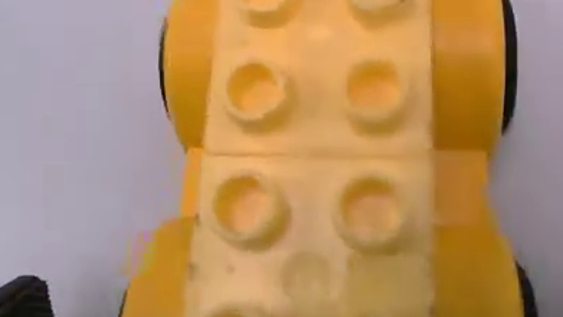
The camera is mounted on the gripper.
**Please give the horizontal and the vertical move that line up the jaws with the yellow taxi near column 317, row 179.**
left: 1 mm / up: 32 mm

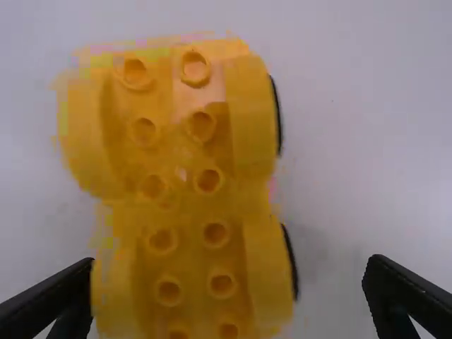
**Please give the horizontal and the vertical move that line up the jaws with the car near column 184, row 226.**
left: 14 mm / up: 25 mm

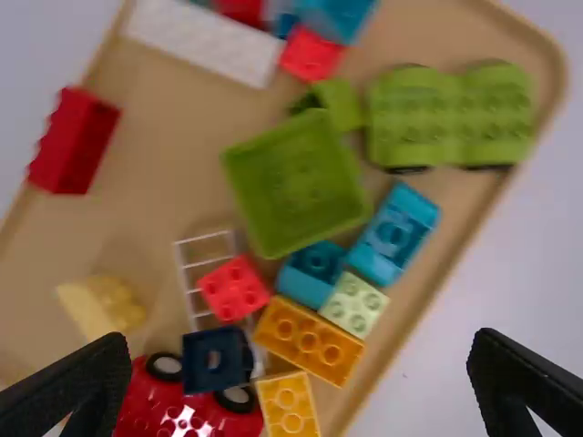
**Please give the horizontal and the vertical move that line up the jaws with the red block near column 74, row 140.**
left: 135 mm / up: 24 mm

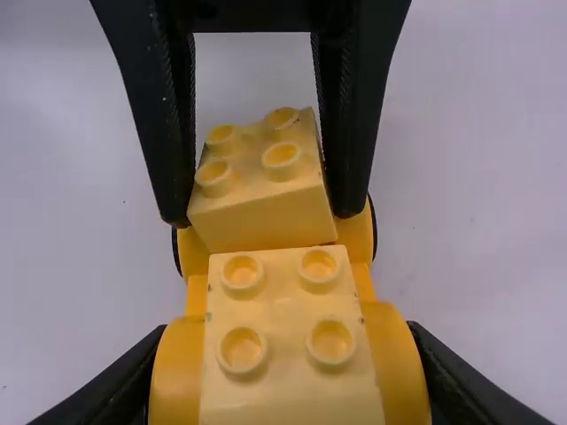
**Please give the horizontal and the vertical move that line up the jaws with the studded yellow brick near column 266, row 200.**
left: 5 mm / up: 39 mm

